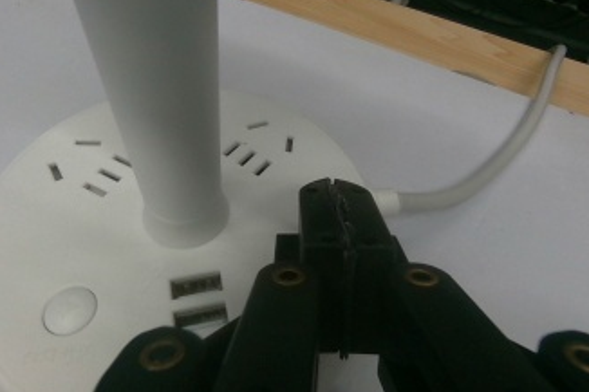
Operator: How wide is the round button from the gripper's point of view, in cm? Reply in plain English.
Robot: The breadth of the round button is about 1.2 centimetres.
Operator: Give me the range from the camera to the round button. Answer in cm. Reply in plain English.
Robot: The round button appears at a camera distance of 9.5 centimetres.
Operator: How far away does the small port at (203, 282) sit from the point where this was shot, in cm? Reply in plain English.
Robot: Along the camera's viewing axis, the small port at (203, 282) is 10.2 centimetres out.
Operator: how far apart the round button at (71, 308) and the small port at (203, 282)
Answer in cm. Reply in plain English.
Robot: The 3D distance between the round button at (71, 308) and the small port at (203, 282) comes to 3.2 centimetres.
